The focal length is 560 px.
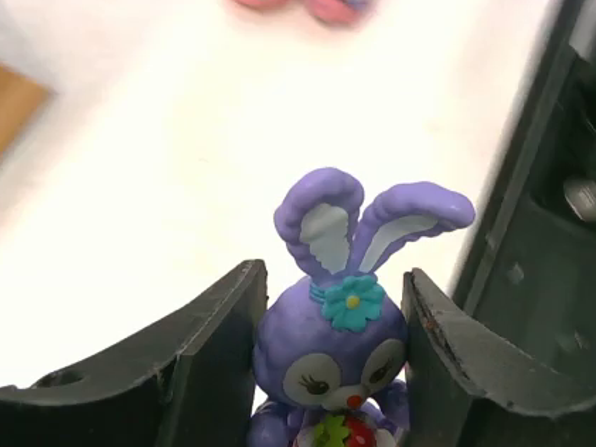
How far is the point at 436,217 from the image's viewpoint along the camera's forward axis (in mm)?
100

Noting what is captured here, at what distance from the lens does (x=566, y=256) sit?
0.394 meters

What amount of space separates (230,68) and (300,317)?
32.4cm

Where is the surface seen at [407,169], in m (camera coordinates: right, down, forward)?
(0.080, -0.040, 0.400)

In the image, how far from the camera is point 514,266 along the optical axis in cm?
38.9

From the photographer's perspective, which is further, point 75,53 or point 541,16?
point 541,16

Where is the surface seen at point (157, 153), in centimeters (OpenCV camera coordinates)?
(-9.4, -4.8, 38.6)

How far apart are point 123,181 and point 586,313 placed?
33.5cm

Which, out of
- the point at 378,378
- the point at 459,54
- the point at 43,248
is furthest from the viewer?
the point at 459,54

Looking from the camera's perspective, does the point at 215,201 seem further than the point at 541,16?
No

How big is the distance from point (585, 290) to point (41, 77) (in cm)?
41.2

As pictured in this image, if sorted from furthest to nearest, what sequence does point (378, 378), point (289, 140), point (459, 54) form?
point (459, 54)
point (289, 140)
point (378, 378)

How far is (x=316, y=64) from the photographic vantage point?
416 mm

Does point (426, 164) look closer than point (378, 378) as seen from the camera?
No

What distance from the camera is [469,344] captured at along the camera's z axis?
3.49 inches

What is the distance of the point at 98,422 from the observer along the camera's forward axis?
0.173 feet

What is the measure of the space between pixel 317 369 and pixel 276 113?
308 mm

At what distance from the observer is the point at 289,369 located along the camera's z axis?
0.116 meters

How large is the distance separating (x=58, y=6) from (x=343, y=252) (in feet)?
1.263

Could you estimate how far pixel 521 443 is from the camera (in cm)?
4.5

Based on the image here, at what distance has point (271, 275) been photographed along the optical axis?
371 millimetres

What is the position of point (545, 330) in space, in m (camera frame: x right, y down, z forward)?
(0.174, 0.075, 0.378)

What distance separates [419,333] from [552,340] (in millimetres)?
329
